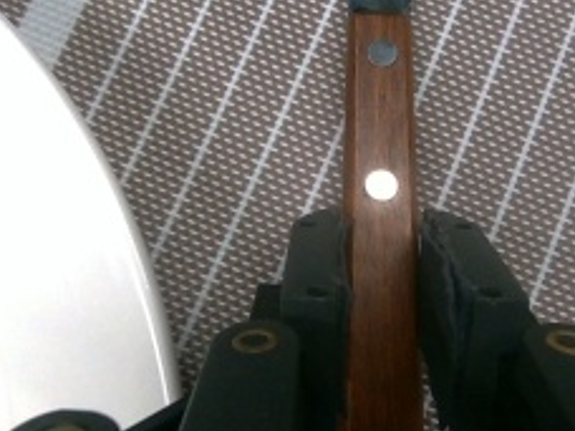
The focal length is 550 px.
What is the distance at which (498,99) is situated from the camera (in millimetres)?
117

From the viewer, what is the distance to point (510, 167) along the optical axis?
0.376 ft

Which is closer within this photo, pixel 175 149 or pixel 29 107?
pixel 29 107

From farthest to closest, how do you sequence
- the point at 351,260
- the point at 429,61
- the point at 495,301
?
the point at 429,61
the point at 351,260
the point at 495,301

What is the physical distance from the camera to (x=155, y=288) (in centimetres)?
8.1

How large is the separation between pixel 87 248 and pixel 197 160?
42 mm

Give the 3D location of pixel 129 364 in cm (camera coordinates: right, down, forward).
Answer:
(-2.2, 2.1, 7.9)

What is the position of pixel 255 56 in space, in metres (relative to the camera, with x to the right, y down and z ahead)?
(-0.007, -0.034, 0.122)

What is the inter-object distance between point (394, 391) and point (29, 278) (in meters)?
0.059

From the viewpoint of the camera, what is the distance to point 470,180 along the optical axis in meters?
0.115

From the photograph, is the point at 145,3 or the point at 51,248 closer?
the point at 51,248

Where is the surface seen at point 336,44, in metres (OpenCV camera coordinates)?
(0.011, -0.037, 0.121)

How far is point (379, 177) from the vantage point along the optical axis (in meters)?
0.095

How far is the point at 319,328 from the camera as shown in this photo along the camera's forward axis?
74 mm

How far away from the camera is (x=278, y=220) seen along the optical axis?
0.117 meters

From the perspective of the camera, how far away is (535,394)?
0.203ft

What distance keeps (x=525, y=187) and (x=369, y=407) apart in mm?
60

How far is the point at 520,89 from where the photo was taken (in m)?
0.117

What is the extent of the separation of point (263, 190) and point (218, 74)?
0.089 feet

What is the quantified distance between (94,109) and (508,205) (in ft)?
0.298

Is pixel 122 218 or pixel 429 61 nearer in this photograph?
pixel 122 218

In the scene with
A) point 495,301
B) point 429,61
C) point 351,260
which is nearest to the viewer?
point 495,301
